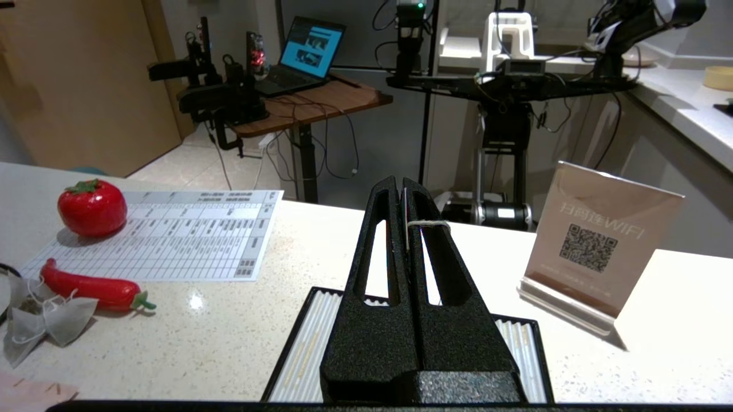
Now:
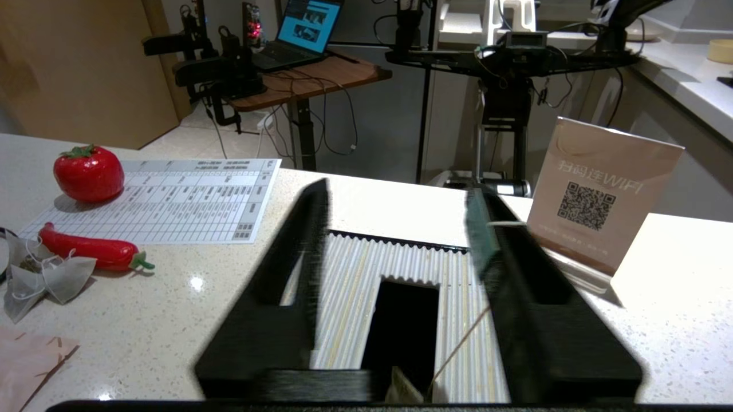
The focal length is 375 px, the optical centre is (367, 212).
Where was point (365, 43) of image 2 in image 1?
[366, 67]
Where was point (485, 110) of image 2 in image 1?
[485, 134]
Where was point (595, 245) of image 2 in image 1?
[598, 287]
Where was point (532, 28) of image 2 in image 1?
[530, 54]
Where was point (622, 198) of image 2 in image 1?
[624, 242]
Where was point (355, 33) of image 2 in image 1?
[356, 58]
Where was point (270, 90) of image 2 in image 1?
[272, 116]
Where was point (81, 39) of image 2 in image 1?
[88, 61]
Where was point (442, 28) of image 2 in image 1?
[442, 53]
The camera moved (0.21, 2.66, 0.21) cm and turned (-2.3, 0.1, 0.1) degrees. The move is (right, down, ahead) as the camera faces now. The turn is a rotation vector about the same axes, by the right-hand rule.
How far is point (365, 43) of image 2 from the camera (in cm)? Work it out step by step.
Match in image 1: (366, 67)
Lens distortion: small
Without the rotation = (366, 67) rotated by (2.3, -0.1, -0.1) degrees = (365, 49)
Disparity in y = 49 - 43 = 6 px, too small to triangulate
Depth ≈ 150.9 cm
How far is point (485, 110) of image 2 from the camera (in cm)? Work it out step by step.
Match in image 1: (485, 134)
Lens distortion: small
Without the rotation = (485, 134) rotated by (2.3, -0.1, -0.1) degrees = (485, 118)
Disparity in y = 118 - 110 = 8 px, too small to triangulate
Depth ≈ 125.3 cm
